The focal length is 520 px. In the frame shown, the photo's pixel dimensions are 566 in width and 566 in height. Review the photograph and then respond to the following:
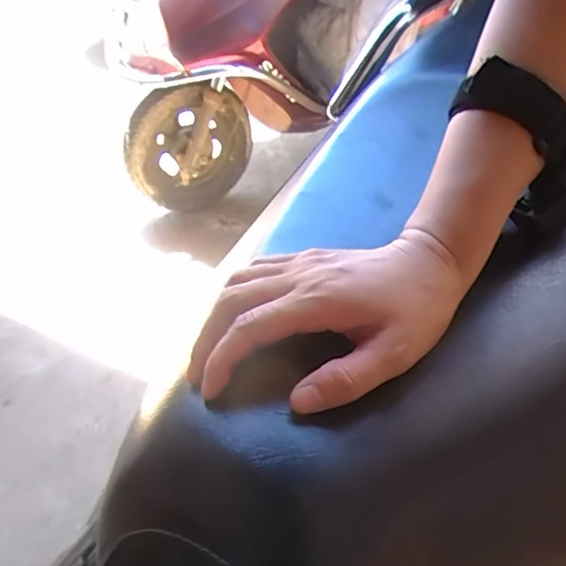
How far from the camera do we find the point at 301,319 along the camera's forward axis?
249mm

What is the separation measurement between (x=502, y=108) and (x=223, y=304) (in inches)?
6.94

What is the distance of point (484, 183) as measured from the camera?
0.266 meters

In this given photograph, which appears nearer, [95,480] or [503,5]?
[503,5]

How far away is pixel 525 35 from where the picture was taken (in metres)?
0.263

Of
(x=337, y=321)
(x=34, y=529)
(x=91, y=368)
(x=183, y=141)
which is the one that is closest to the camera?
(x=337, y=321)

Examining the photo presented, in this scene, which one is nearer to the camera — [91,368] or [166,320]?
[91,368]

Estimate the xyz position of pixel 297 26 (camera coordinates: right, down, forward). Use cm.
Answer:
(3.9, -67.8, 137.9)

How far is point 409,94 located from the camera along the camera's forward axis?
0.425m

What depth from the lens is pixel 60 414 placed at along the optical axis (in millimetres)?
1107

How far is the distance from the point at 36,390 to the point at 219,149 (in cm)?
83.2

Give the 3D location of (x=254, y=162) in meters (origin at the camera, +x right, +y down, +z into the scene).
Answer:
(-0.102, -0.430, 1.863)

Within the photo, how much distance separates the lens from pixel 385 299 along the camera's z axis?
24.9cm

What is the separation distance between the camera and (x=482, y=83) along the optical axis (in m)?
0.271

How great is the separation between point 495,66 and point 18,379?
118.7 centimetres

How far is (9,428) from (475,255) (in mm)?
1094

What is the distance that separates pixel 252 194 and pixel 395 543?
1.578 m

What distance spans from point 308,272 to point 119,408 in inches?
35.03

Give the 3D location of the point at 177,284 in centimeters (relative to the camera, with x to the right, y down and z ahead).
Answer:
(-32.4, 0.5, 160.6)

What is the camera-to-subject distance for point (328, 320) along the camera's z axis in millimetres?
250

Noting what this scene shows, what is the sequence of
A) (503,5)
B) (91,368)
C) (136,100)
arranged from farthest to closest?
(136,100)
(91,368)
(503,5)

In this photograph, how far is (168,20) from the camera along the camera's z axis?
48.64 inches
